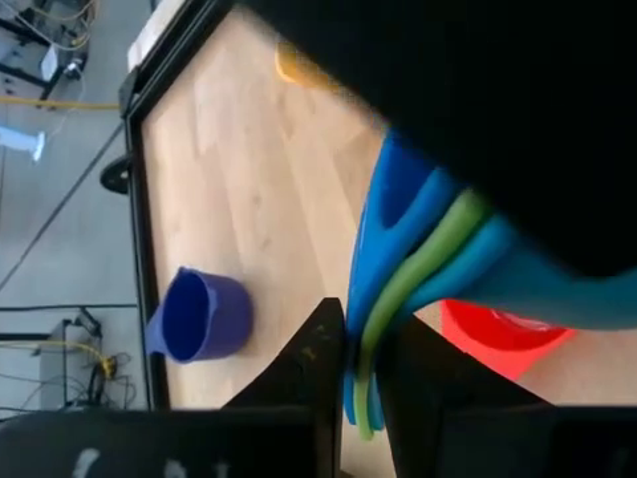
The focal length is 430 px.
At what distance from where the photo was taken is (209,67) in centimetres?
54.7

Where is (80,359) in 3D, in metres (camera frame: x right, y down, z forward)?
(-1.611, 0.813, 2.890)

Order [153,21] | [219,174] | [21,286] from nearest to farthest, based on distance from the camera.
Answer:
[219,174]
[153,21]
[21,286]

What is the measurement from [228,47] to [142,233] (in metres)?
0.26

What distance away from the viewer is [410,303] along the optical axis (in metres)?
0.07

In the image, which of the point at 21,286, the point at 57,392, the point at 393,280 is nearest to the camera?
the point at 393,280

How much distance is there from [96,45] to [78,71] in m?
0.34

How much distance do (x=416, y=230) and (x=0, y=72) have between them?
5.21m

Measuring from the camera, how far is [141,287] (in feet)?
1.75

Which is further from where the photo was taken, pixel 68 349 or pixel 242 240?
pixel 68 349

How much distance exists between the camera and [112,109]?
10.547ft

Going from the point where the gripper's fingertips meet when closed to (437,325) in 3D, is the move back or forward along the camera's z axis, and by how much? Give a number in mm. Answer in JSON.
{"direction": "forward", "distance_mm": 172}

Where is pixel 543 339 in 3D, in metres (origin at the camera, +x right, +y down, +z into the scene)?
(0.105, 0.047, 0.199)

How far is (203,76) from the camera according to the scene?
1.816 ft

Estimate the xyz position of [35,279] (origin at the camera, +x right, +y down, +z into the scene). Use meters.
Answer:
(-2.452, 0.351, 3.704)

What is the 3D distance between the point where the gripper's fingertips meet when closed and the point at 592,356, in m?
0.18

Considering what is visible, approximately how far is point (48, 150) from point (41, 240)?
0.94 m

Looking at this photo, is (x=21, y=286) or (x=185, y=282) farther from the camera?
(x=21, y=286)

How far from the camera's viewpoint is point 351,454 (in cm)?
30.9

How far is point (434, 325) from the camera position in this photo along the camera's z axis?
283mm

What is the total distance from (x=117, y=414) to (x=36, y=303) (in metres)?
4.27

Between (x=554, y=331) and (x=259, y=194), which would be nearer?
(x=554, y=331)

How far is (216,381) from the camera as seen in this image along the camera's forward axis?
0.43 m

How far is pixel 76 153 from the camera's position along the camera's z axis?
358.0 centimetres

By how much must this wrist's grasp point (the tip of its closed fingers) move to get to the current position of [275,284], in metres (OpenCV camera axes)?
(-0.050, 0.022, 0.285)

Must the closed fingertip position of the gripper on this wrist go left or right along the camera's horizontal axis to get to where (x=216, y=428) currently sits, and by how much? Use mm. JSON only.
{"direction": "left", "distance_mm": 19}

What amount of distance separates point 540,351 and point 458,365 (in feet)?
0.51
